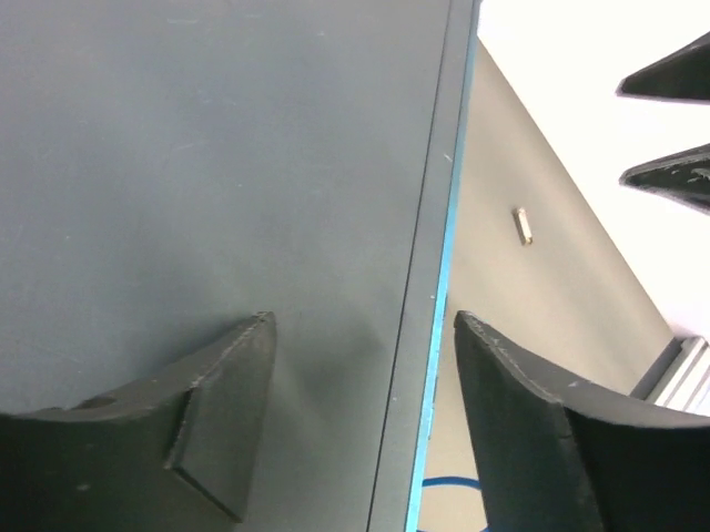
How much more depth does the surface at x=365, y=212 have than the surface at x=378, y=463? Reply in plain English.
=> The distance from the camera to the surface at x=365, y=212 minus the distance to the surface at x=378, y=463 comes out to 0.024 m.
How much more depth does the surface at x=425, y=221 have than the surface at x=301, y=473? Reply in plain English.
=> The distance from the camera to the surface at x=425, y=221 minus the distance to the surface at x=301, y=473 comes out to 0.050 m.
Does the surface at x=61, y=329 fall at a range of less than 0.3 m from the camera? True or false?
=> True
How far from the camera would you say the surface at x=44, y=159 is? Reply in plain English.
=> The photo places the surface at x=44, y=159 at a depth of 0.137 m.
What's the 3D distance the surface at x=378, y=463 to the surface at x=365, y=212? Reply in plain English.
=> Measured in 3D, the distance from the surface at x=378, y=463 to the surface at x=365, y=212 is 0.100 m.
